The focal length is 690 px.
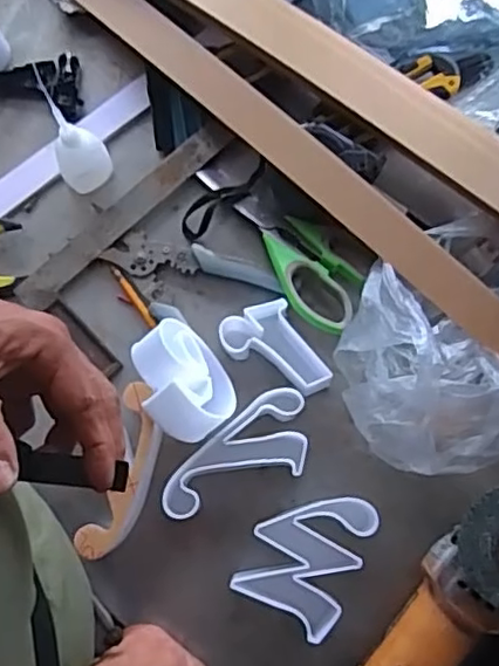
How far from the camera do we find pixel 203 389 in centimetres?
54.6

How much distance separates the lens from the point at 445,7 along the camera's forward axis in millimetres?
632

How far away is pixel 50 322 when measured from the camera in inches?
14.82

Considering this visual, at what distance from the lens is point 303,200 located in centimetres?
61.5

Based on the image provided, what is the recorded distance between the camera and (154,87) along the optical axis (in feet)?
2.094

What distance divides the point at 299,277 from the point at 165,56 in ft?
0.762

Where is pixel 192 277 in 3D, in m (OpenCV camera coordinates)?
(-0.050, -0.048, 0.613)

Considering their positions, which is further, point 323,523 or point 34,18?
point 34,18

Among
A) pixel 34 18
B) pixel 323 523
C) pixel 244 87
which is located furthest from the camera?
pixel 34 18

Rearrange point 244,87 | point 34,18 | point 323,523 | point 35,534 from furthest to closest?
point 34,18
point 244,87
point 323,523
point 35,534

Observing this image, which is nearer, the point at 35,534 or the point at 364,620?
the point at 35,534

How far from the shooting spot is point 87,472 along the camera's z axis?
0.383 metres

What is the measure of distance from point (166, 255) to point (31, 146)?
0.163 metres

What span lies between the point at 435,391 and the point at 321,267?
0.147 metres

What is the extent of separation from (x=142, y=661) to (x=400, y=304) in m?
0.328

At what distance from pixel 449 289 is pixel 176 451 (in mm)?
268

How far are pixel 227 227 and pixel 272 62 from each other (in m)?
0.152

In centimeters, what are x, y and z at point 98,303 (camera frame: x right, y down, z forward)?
(-13.2, -2.5, 61.0)

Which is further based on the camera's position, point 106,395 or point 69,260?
point 69,260

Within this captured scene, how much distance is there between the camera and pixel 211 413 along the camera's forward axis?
53.5 centimetres

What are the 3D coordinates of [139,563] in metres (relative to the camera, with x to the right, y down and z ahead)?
(-0.091, 0.193, 0.569)

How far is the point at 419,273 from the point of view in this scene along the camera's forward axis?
0.569 metres

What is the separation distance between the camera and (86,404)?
376mm
